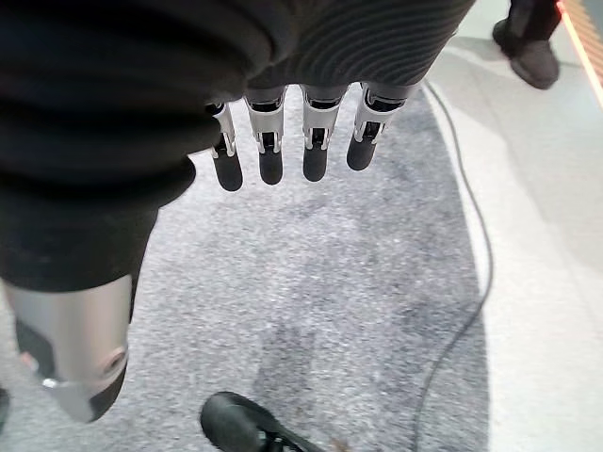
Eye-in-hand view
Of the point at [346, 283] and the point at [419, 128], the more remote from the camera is the point at [419, 128].
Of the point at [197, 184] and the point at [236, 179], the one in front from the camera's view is the point at [236, 179].
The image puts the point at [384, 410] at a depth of 45.1 cm.
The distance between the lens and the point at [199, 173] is 64.4 cm.
